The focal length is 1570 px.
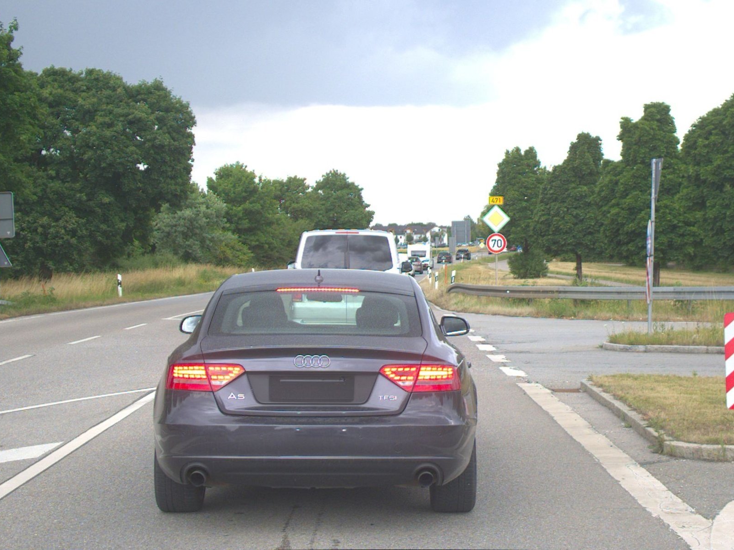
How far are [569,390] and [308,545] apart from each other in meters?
9.80

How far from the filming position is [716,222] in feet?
220

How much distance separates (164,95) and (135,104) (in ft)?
6.26

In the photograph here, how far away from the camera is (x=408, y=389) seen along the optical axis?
26.6 feet

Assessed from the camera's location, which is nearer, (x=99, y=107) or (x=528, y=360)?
(x=528, y=360)

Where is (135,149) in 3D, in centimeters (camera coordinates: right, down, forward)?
(-1025, -553, 6978)

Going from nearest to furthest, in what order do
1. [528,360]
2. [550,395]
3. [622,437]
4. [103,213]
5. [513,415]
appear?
[622,437]
[513,415]
[550,395]
[528,360]
[103,213]

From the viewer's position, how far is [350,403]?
26.6 ft

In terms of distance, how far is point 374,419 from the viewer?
26.3ft

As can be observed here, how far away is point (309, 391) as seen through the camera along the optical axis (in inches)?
321

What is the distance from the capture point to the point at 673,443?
11678mm

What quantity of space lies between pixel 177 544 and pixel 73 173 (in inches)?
2500

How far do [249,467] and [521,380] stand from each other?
11.3 m

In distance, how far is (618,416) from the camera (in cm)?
1467

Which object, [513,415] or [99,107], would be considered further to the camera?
[99,107]

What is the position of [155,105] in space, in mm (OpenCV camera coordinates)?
(-9586, -7667, 71393)

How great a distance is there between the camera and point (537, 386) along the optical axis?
1812cm

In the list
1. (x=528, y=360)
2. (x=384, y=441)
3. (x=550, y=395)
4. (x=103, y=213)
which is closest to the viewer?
(x=384, y=441)

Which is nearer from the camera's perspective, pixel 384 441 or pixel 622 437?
pixel 384 441

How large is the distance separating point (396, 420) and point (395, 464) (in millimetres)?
223

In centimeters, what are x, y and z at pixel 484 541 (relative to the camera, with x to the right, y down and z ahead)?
(62, 141, 832)

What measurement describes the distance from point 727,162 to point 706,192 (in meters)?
1.82

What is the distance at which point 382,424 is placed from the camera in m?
8.01
